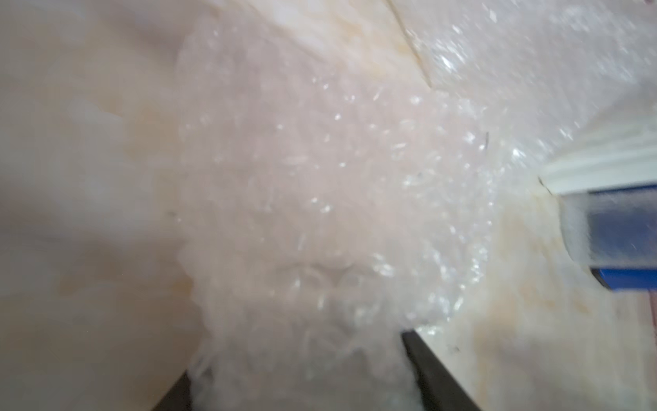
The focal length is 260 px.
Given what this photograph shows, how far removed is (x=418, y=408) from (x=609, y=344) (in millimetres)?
493

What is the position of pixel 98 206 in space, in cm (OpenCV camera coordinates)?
(-8.5, 0.0, 9.2)

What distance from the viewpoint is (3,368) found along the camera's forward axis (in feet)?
0.253

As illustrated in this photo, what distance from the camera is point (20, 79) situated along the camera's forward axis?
0.274 feet

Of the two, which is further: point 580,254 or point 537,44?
point 580,254

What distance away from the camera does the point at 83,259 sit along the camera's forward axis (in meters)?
0.089

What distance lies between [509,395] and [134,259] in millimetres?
288

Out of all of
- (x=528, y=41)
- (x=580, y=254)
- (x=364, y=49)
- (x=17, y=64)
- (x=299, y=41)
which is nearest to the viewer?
(x=17, y=64)

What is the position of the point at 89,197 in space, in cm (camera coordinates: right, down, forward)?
(-8.8, -0.3, 9.1)

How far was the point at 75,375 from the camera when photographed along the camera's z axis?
8.6cm

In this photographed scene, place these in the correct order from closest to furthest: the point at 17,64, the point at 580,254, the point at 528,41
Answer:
the point at 17,64, the point at 528,41, the point at 580,254

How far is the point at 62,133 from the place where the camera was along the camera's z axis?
8.8 centimetres

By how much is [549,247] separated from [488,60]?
224 millimetres

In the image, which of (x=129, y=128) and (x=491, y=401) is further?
(x=491, y=401)

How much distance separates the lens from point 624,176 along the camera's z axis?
28.6 cm

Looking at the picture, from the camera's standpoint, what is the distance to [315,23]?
0.514 feet

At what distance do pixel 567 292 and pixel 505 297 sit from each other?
0.483 ft

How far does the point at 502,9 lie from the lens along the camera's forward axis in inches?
7.98

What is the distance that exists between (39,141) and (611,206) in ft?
1.638

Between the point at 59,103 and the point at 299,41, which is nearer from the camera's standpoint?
the point at 59,103

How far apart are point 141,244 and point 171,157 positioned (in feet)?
0.114

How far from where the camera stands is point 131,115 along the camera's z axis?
10.1cm

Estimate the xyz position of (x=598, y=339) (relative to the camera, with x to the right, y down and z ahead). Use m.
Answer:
(0.344, 0.160, 0.366)
